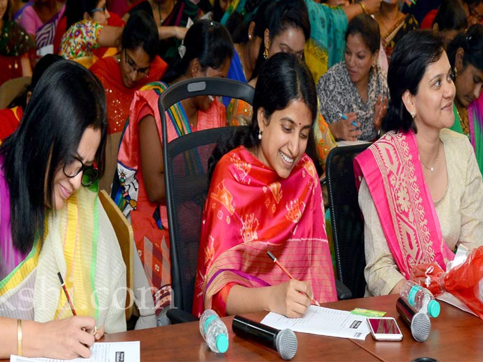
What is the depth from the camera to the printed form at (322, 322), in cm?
167.1
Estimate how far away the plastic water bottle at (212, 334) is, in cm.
153.1
